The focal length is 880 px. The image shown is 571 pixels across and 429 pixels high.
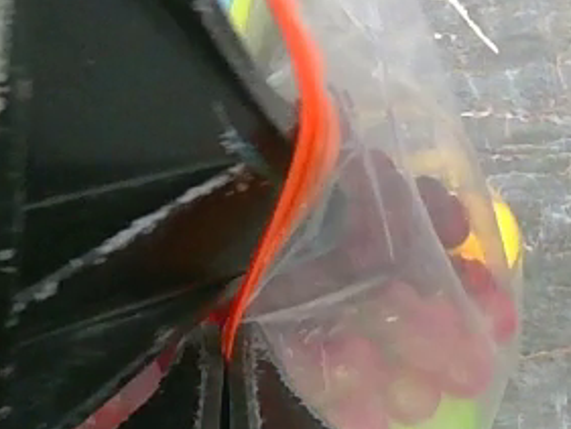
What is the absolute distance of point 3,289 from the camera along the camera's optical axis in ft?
0.285

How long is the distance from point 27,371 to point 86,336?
0.011 metres

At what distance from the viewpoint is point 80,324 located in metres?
0.109

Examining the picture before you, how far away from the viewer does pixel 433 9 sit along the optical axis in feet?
1.377

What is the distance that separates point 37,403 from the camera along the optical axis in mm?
104

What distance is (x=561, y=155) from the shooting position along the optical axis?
39.1 cm

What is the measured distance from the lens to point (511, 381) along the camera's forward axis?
35.8 cm

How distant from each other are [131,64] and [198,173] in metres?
0.023

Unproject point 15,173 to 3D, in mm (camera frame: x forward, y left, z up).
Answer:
(81, 25, 4)

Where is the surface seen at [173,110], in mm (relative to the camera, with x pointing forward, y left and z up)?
(106, 14, 12)

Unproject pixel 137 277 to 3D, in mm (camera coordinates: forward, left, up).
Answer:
(115, 20, -8)

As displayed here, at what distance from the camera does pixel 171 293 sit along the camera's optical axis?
123 mm

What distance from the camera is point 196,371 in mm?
116

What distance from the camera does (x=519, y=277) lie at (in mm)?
373
